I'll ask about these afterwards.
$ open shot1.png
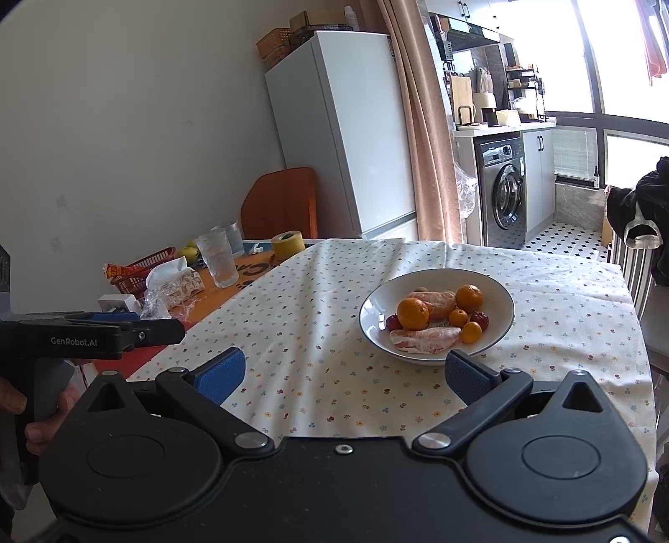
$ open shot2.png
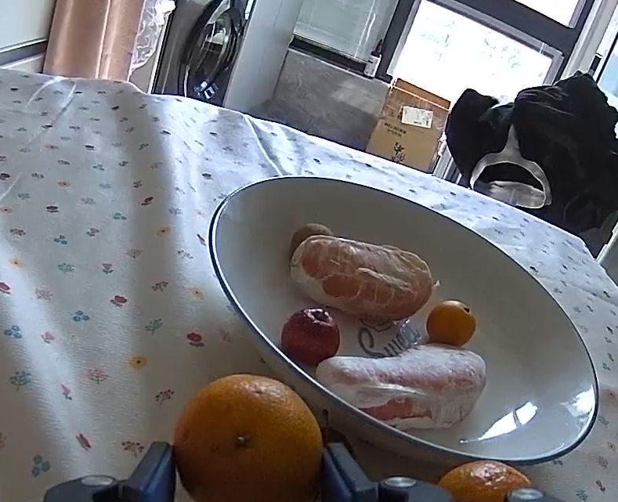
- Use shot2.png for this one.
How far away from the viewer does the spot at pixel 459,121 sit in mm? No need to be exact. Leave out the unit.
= 1233
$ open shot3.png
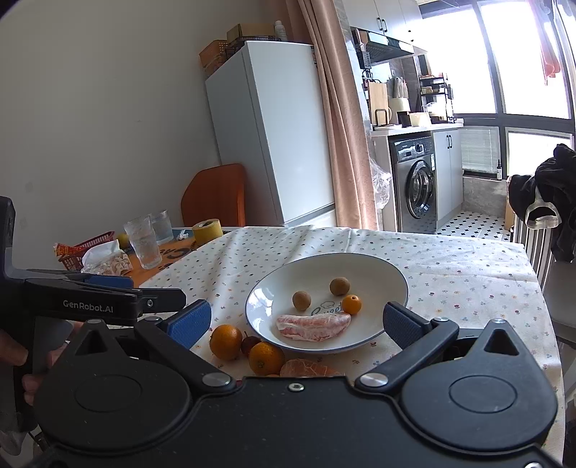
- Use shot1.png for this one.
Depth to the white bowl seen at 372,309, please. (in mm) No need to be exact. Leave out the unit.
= 437
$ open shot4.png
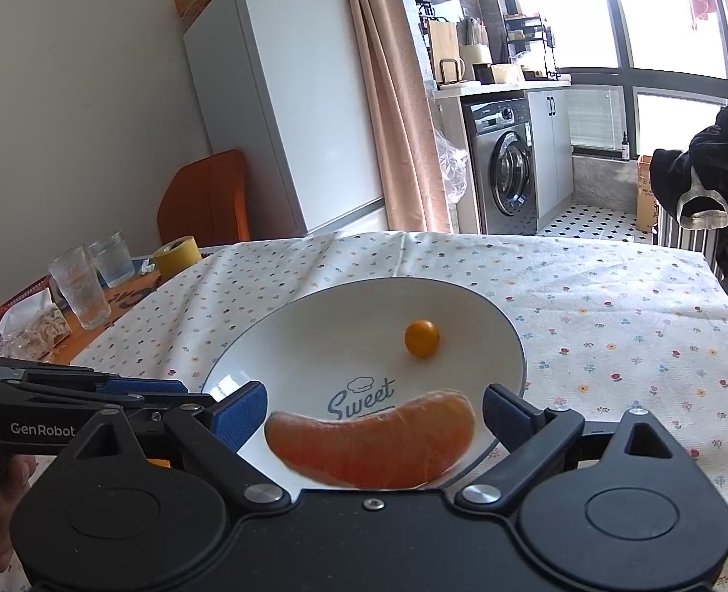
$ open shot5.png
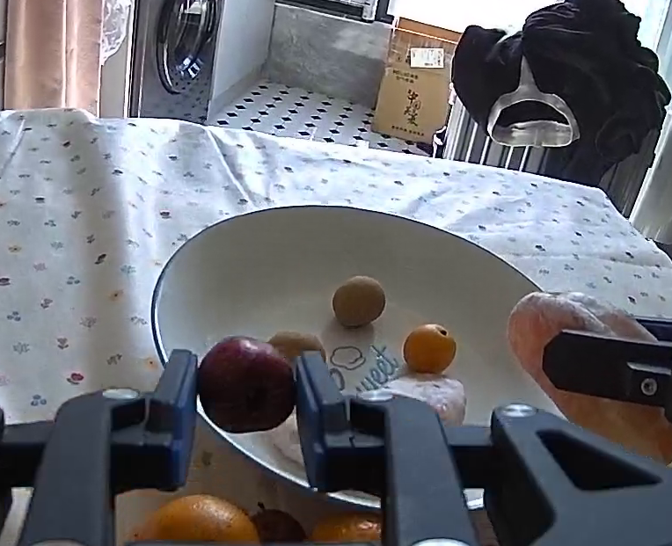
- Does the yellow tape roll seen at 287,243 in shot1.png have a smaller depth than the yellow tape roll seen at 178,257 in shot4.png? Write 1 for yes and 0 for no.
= 0
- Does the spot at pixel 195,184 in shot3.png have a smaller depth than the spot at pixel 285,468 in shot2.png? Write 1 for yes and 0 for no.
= 0
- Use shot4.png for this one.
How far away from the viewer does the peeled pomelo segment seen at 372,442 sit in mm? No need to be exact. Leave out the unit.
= 117
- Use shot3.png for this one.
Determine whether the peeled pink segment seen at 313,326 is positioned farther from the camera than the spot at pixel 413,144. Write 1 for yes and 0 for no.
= 0
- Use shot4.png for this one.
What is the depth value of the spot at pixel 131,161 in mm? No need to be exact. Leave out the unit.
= 1116
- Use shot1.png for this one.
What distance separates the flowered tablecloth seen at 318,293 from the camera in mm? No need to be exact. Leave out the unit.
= 550
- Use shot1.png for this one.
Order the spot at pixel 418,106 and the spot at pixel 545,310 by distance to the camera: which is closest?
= spot at pixel 545,310
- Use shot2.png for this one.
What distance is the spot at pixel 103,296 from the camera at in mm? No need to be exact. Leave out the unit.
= 251
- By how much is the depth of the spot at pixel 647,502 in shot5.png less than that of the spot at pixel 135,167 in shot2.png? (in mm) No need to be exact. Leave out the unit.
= 289
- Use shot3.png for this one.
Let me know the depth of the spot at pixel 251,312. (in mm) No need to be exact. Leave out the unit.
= 324
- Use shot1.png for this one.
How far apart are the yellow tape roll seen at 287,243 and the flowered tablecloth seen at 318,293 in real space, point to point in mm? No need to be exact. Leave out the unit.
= 245
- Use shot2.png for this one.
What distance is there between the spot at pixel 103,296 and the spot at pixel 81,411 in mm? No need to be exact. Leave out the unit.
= 72
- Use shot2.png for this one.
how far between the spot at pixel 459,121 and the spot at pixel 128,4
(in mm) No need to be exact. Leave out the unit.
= 766
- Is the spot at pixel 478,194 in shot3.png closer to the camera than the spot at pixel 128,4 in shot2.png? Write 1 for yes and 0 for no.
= 0
